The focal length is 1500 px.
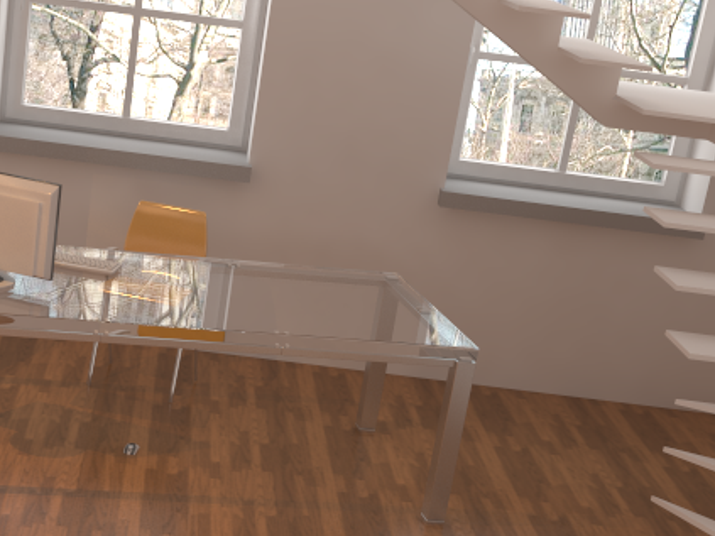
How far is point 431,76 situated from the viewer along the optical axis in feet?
24.8

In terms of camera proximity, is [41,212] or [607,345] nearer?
[41,212]

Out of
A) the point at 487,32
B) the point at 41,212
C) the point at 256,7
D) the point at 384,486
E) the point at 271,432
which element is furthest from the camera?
the point at 487,32

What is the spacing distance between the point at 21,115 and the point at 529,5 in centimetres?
276

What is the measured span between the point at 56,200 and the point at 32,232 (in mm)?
152

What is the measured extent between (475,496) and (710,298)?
2184 mm

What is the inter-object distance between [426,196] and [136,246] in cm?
152

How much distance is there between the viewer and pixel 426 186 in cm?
771

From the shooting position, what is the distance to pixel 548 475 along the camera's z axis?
6814 mm

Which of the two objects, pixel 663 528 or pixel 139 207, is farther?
pixel 139 207

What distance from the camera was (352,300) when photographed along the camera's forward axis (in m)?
6.30

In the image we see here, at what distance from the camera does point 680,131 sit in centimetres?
706

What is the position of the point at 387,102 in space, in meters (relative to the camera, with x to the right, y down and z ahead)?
(0.14, -0.81, 7.58)

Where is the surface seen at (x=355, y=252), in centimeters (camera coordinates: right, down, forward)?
(-1, -7, 775)

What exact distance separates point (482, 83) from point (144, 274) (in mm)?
4082

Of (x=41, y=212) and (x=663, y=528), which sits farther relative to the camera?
(x=663, y=528)

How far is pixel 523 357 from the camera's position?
7.98m

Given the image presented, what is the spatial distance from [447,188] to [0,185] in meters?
2.75

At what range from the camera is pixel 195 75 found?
9541 mm

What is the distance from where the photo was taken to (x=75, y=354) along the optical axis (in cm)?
741

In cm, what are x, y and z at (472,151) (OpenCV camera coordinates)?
(72, -73, 983)

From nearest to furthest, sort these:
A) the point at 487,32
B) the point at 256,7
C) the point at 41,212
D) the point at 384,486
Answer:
1. the point at 41,212
2. the point at 384,486
3. the point at 256,7
4. the point at 487,32

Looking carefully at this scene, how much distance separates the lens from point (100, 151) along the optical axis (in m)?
7.42
